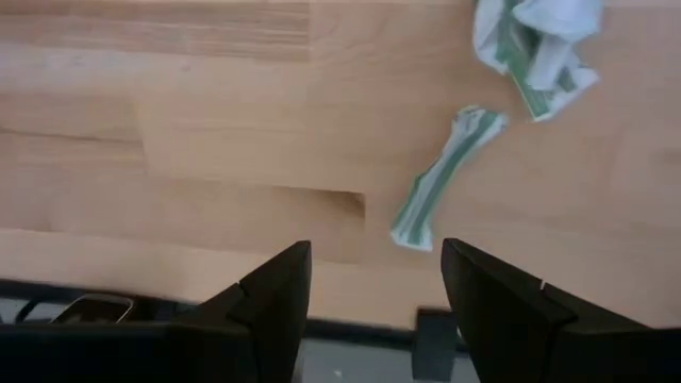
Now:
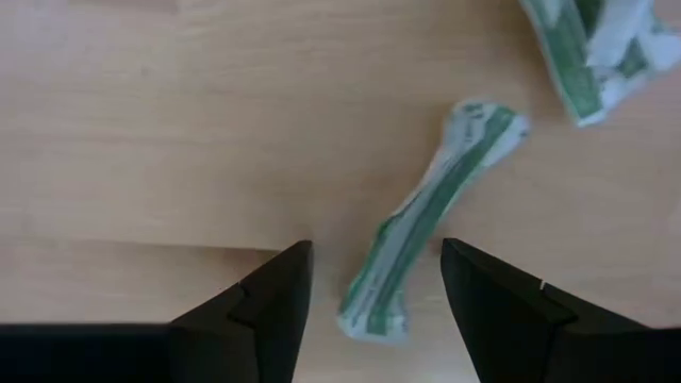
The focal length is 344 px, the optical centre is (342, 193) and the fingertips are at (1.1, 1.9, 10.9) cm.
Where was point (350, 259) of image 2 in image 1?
[398, 197]
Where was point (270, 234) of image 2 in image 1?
[354, 183]
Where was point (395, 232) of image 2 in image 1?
[424, 182]
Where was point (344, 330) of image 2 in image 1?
[394, 239]
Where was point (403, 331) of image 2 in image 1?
[430, 243]
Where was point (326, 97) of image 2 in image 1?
[385, 107]
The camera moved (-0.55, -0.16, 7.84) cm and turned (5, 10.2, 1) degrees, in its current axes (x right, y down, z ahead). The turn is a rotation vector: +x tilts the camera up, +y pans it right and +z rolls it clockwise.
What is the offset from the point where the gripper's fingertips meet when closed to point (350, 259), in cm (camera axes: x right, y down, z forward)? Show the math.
Same point in image 1: (398, 197)
Lens distortion: small
With the camera's turn undone = (398, 197) rotated by (-5, -10.2, -1) degrees = (337, 227)
Disparity in y = 227 - 259 = -32 px
Pixels from centre = 227 - 193 = 34 px
Depth = (focal length × move down - pixels from centre × move ahead) / disparity = (344 × (-0.16) - 34 × 7.84) / (-32) = (-55.04 - 266.56) / (-32) = -321.6 / (-32) = 10.1 cm
Right of the camera = (x - centre x) × depth / focal length = (350 - 342) × 10.1 / 344 = 0.2 cm
Down from the camera = (y - centre y) × depth / focal length = (259 - 193) × 10.1 / 344 = 1.9 cm
From the fingertips = (right, down, depth) - fingertips = (0.2, 1.9, 10.1) - (1.1, 1.9, 10.9) = (-0.9, 0.0, -0.8) cm
Between the fingers? yes
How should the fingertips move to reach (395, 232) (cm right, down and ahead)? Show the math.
Same point in image 1: (424, 182)
Lens distortion: small
With the camera's turn undone = (424, 182) rotated by (-5, -10.2, -1) degrees = (361, 211)
Disparity in x = 361 - 395 = -34 px
Pixels from centre = 361 - 342 = 19 px
Depth = (focal length × move right - pixels from centre × move ahead) / disparity = (344 × (-0.55) - 19 × 7.84) / (-34) = (-189.2 - 148.96) / (-34) = -338.16 / (-34) = 9.9 cm
Right of the camera = (x - centre x) × depth / focal length = (395 - 342) × 9.9 / 344 = 1.5 cm
Down from the camera = (y - centre y) × depth / focal length = (232 - 193) × 9.9 / 344 = 1.1 cm
From the fingertips = (right, down, depth) - fingertips = (1.5, 1.1, 9.9) - (1.1, 1.9, 10.9) = (0.4, -0.8, -1.0) cm
Between the fingers? maybe
